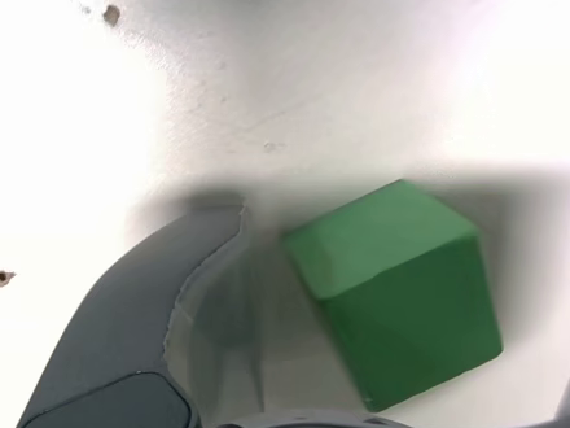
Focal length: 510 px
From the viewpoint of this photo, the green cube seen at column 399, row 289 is 115 mm away.
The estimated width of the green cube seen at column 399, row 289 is 39 mm.
